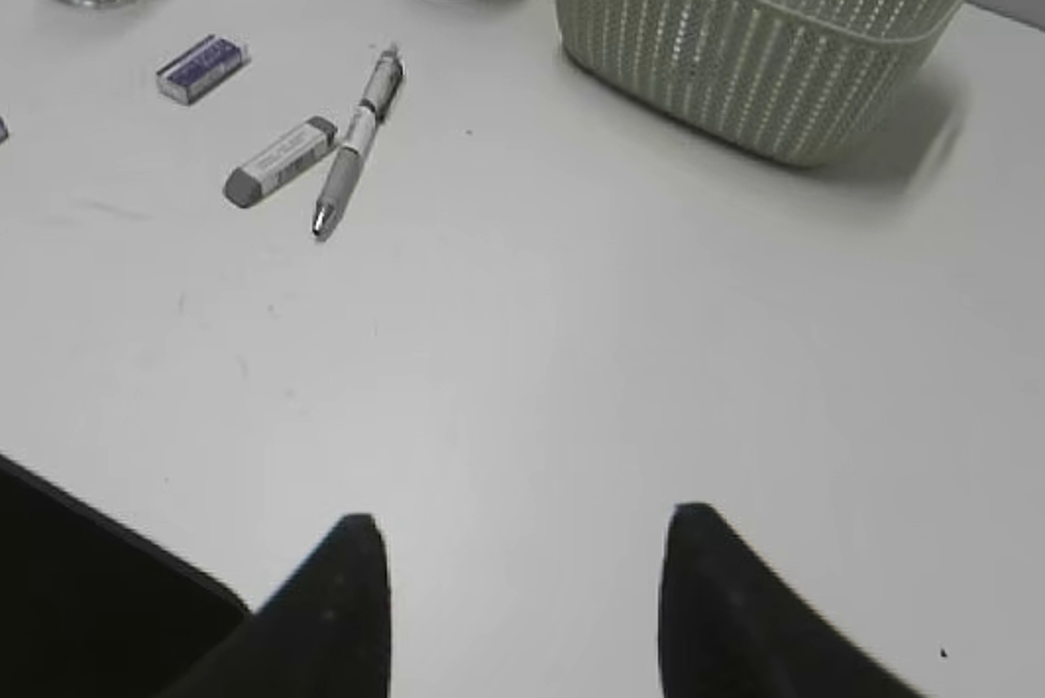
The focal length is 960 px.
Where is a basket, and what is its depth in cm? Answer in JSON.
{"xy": [774, 48], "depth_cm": 45.1}
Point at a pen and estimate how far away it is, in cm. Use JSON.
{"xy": [358, 140], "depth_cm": 47.9}
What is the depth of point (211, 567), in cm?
34.8
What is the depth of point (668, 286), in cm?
45.0
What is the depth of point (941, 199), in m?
0.50
